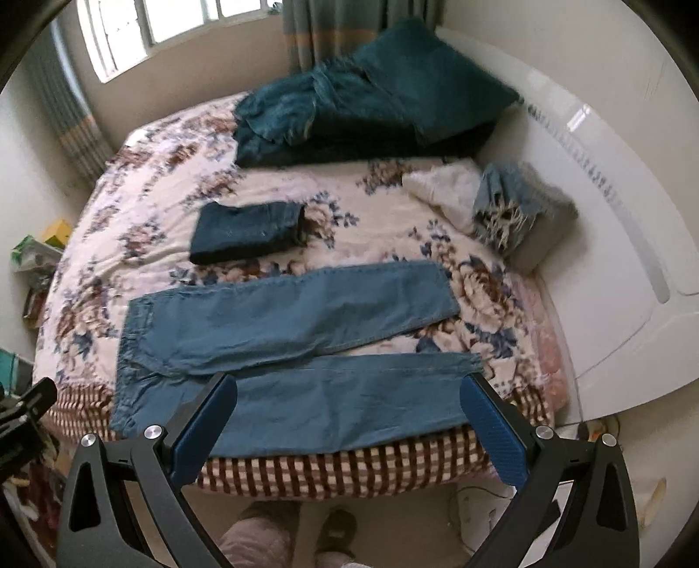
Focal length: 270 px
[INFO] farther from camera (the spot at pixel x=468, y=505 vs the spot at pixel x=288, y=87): spot at pixel x=288, y=87
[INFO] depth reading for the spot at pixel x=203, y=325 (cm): 52
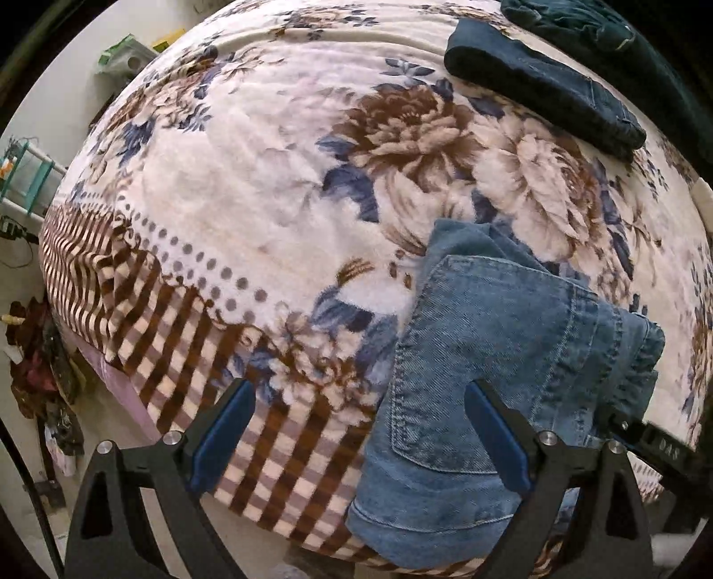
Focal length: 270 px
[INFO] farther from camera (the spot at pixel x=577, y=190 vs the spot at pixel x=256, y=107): spot at pixel x=256, y=107
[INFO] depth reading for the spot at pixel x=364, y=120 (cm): 22
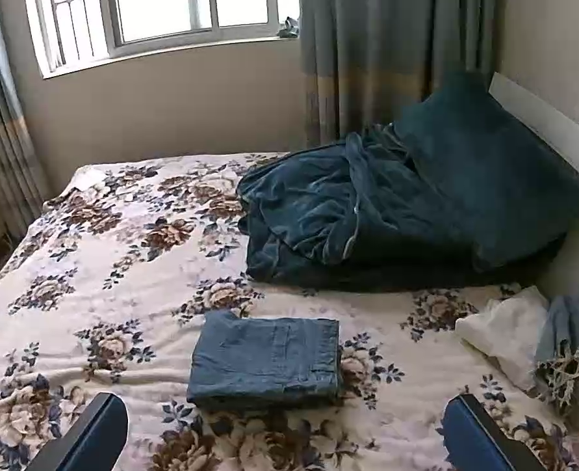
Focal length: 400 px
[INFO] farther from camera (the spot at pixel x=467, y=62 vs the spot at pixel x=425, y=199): spot at pixel x=467, y=62
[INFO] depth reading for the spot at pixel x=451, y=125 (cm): 116
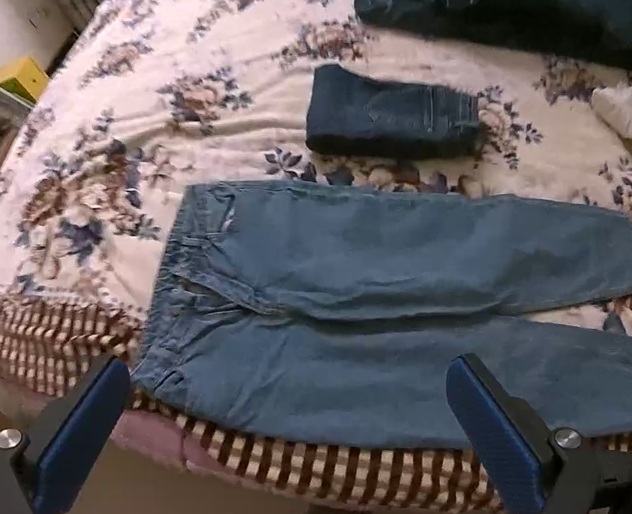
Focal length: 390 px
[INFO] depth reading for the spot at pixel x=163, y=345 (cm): 54
